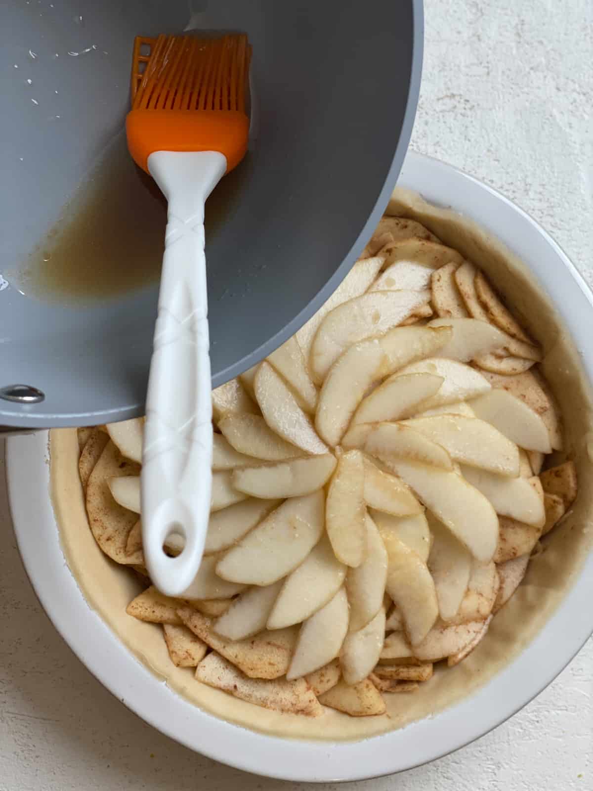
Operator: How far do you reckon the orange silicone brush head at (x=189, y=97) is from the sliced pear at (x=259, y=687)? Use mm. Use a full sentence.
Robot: The distance from the orange silicone brush head at (x=189, y=97) to the sliced pear at (x=259, y=687) is 240 millimeters.
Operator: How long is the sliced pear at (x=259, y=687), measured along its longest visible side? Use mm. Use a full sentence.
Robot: Tip to tip, the sliced pear at (x=259, y=687) measures about 55 millimeters.
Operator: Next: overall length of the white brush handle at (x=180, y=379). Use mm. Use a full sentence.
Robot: The longest visible dimension of the white brush handle at (x=180, y=379) is 128 millimeters.
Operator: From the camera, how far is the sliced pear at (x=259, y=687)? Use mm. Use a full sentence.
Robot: Relative to the camera, the sliced pear at (x=259, y=687) sits at a depth of 460 millimeters.
